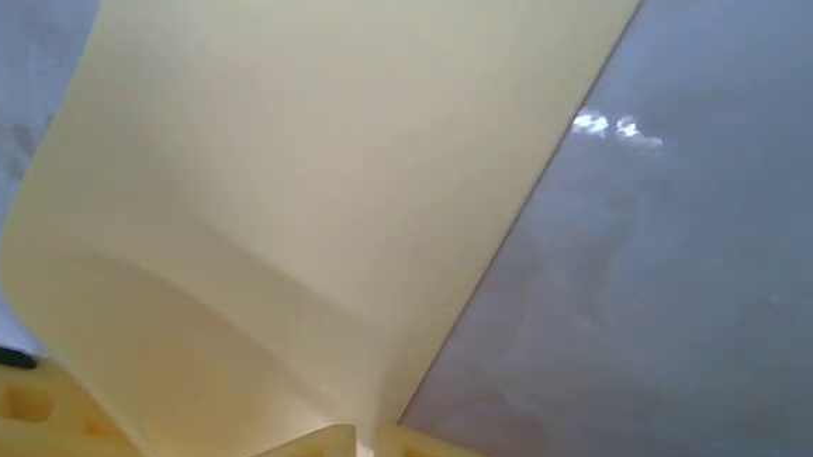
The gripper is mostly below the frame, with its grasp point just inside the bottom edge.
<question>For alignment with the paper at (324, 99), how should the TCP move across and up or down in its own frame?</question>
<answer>Left by 7 mm / up by 54 mm.</answer>
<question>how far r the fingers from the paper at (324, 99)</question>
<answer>59 mm.</answer>
